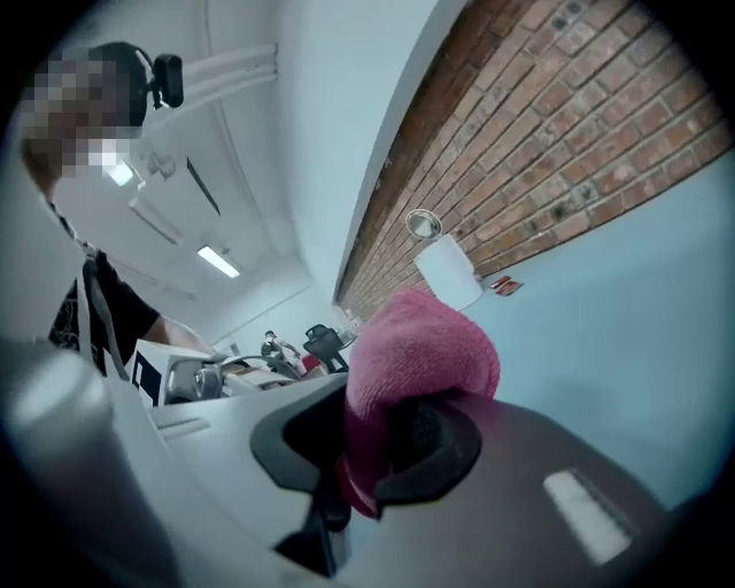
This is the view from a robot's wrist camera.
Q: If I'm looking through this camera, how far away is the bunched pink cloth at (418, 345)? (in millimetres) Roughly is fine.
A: 78 mm
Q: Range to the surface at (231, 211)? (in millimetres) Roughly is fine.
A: 2226 mm
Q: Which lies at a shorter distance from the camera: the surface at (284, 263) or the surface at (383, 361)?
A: the surface at (383, 361)
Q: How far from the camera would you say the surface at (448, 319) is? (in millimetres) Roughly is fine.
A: 89 mm
